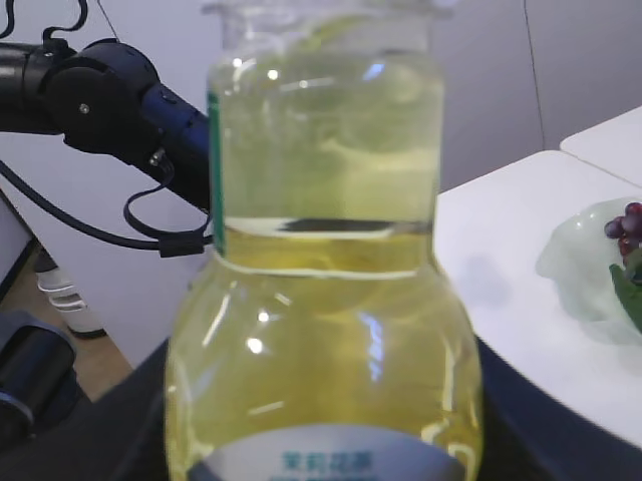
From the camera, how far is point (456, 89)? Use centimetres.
115.6 cm.
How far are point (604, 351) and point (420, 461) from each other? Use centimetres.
47.2 cm.
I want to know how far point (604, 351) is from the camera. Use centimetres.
46.5 cm.
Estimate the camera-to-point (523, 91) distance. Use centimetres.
119.7 cm.
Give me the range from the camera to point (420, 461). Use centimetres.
7.3 cm.
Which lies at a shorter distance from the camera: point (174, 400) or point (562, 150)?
Point (174, 400).
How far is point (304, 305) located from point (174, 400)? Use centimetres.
2.7 cm.
